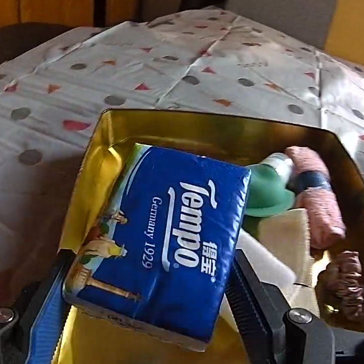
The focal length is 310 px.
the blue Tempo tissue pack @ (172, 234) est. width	48 millimeters
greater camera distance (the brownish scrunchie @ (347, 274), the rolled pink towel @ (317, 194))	The rolled pink towel
